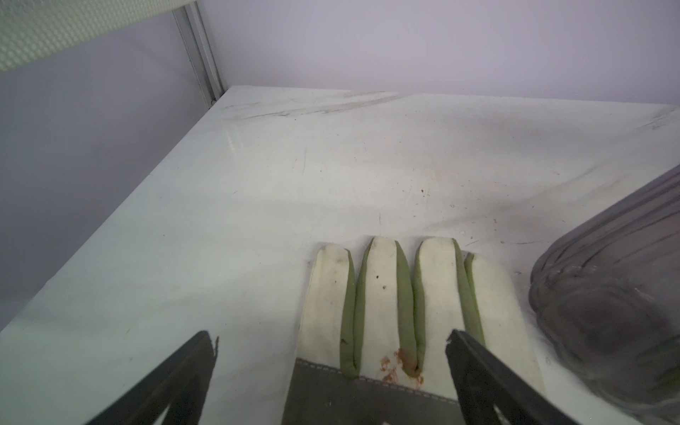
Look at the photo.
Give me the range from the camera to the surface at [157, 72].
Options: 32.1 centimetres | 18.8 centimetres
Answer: 32.1 centimetres
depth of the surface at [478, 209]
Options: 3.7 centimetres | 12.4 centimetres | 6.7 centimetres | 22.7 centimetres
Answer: 22.7 centimetres
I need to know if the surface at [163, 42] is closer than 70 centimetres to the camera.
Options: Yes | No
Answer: Yes
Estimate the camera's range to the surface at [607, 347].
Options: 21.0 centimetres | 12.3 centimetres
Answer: 12.3 centimetres
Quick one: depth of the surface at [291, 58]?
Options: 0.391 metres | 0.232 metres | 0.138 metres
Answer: 0.391 metres
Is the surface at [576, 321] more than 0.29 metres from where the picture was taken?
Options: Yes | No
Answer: No
